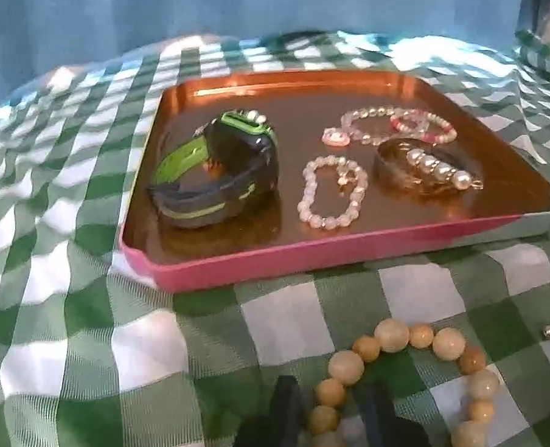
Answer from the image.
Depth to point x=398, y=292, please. 15.2 cm
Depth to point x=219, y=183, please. 18.6 cm
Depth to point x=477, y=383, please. 11.2 cm
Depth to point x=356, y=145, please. 26.2 cm
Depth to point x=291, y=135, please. 27.7 cm
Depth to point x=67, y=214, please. 21.1 cm
